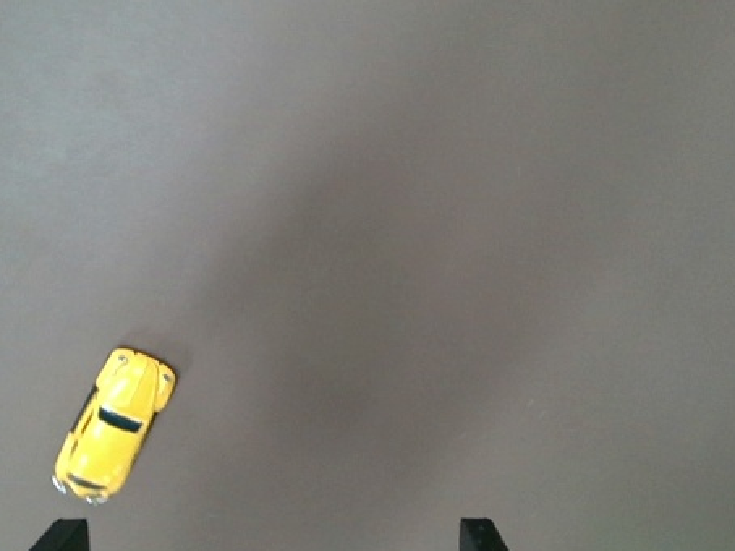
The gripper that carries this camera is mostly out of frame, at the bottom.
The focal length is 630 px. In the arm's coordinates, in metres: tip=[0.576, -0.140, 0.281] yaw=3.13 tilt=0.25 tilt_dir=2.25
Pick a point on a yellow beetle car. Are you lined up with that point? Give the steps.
Yellow beetle car: at (133, 389)
Going straight down, the gripper lands at: (232, 269)
Gap right in the image ≈ -0.070 m
Gap up in the image ≈ -0.070 m
Image right, in the arm's axes = (cos(yaw), sin(yaw)) = (cos(3.13), sin(3.13)) = (-1.000, 0.012)
Image up, in the arm's axes = (-sin(yaw), cos(yaw)) = (-0.012, -1.000)
Move = gap right × image right + gap up × image up = -0.070 × (-1.000, 0.012) + (-0.070) × (-0.012, -1.000) = (0.071, 0.069) m
New position = tip + move = (0.576, -0.140) + (0.071, 0.069) = (0.647, -0.071) m
Length of the move = √(0.071² + 0.069²) = 0.099 m
Lined up (within 0.02 m)? 0.099 ≥ 0.02, so no
